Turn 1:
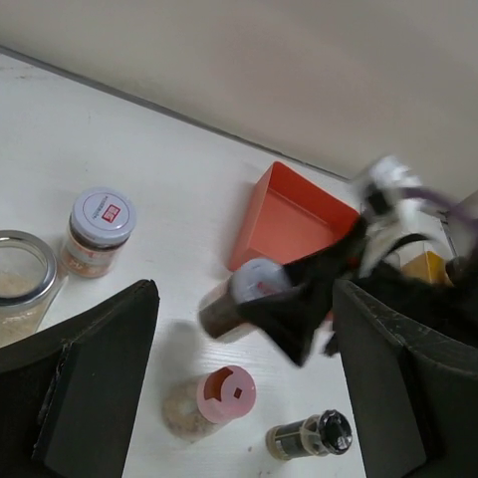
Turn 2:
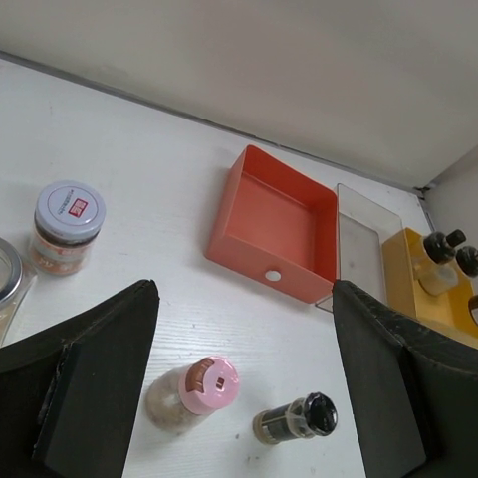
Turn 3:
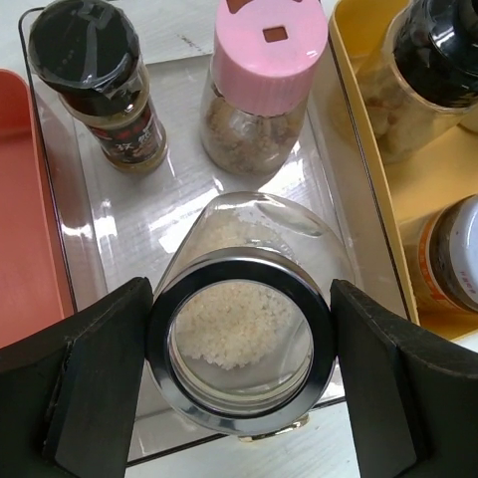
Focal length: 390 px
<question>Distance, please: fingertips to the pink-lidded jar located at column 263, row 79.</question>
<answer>Around 8.1 cm</answer>
